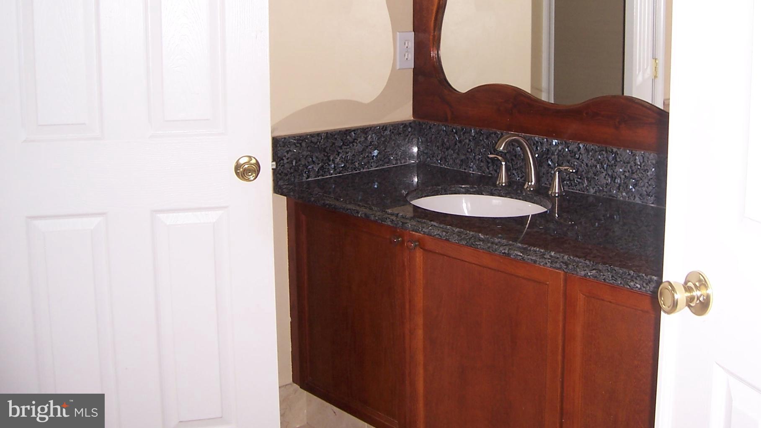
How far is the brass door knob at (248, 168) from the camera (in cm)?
218.2
